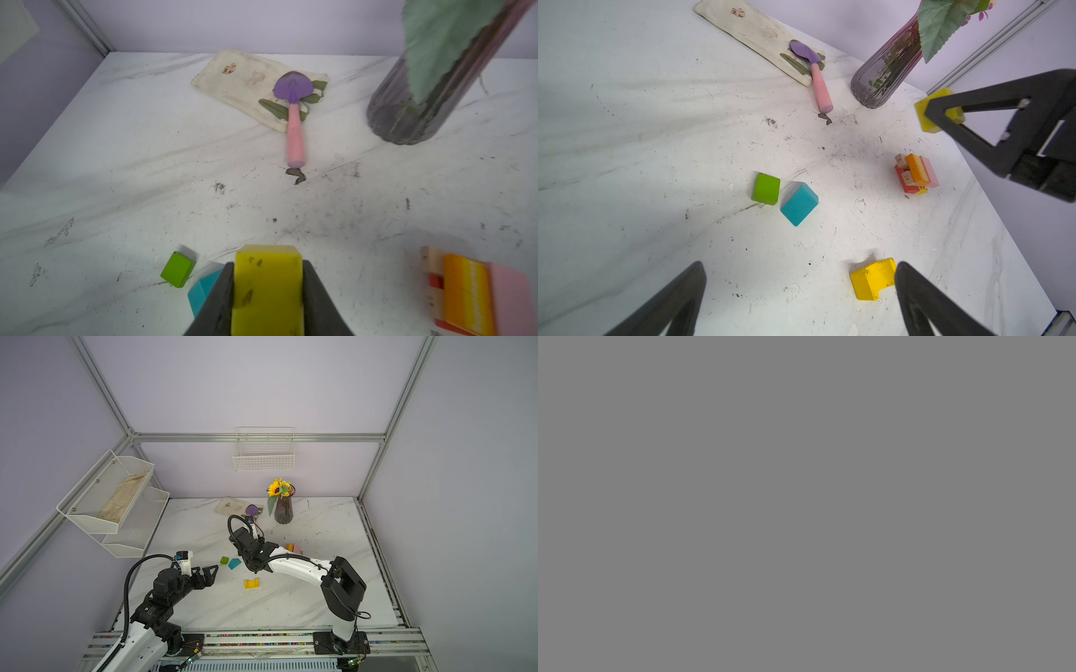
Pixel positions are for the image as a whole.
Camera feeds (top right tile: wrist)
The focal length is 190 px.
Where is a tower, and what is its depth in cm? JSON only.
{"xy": [916, 174], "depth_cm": 36.5}
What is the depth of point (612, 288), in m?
0.147
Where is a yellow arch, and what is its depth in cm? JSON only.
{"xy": [873, 279], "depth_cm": 23.1}
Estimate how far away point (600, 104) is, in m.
0.201
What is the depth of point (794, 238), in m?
0.235
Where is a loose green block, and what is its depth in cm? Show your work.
Pixel: (766, 189)
Endpoints: (763, 203), (769, 175)
Size in pixels = sqrt((769 - 763)^2 + (203 - 175)^2) = 29 px
Physical size: about 3.3 cm
Distance = focal length * physical size / size in pixels = 190 * 3.3 / 29 = 21.6 cm
